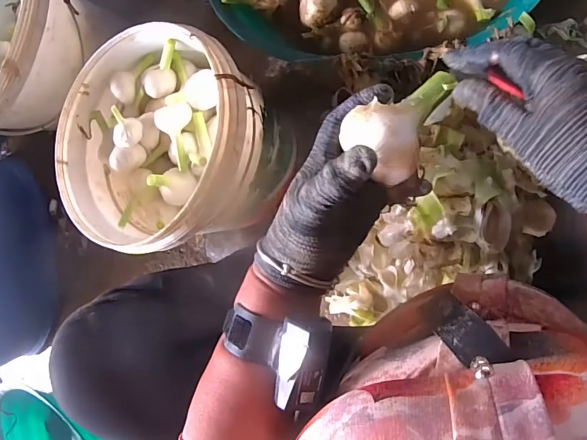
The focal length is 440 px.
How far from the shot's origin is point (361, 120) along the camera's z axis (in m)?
0.286

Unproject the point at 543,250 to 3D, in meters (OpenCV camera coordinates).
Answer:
(0.360, 0.039, 0.553)

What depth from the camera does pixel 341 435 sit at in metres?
0.211

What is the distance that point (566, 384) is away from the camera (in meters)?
0.182

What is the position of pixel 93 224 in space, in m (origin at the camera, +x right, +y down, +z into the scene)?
(-0.278, 0.001, 0.556)

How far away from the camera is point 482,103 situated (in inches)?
9.80

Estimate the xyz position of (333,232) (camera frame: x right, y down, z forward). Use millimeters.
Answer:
(28, 9, 309)

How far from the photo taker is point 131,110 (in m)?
0.598

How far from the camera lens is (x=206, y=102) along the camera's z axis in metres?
0.564

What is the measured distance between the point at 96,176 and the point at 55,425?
911mm

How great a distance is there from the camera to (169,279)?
44.0cm

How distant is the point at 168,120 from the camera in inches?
21.88

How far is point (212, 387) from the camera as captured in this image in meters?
0.315

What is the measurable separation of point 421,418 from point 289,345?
11.1cm
